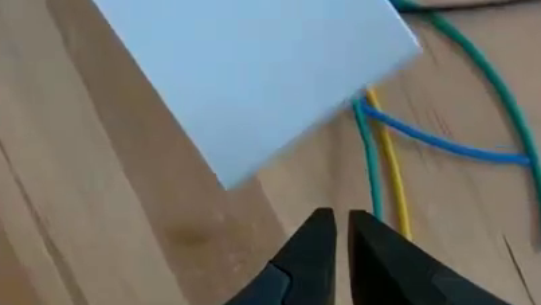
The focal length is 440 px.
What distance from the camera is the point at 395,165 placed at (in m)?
0.13

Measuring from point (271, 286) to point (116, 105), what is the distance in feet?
0.37

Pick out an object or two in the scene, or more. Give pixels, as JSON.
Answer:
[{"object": "cables", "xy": [451, 145]}]

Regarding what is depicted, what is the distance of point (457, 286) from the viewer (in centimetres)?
6.5

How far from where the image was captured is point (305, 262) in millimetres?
74

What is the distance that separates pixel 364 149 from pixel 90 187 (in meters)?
0.10

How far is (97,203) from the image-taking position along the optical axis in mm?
162

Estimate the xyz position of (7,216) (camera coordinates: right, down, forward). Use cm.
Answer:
(-10.0, 2.5, 17.3)

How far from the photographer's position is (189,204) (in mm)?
153

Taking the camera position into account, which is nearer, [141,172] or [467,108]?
[467,108]

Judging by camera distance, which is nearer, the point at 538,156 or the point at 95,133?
the point at 538,156

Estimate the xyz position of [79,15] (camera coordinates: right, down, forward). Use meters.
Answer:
(-0.066, -0.048, 0.158)

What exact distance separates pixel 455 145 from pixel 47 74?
14.3 cm

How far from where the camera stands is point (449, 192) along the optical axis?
0.13 metres

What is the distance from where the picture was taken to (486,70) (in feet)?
0.41

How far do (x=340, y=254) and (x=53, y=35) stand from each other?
127 millimetres

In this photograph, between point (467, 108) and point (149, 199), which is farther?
point (149, 199)

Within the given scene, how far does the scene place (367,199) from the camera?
5.39 inches
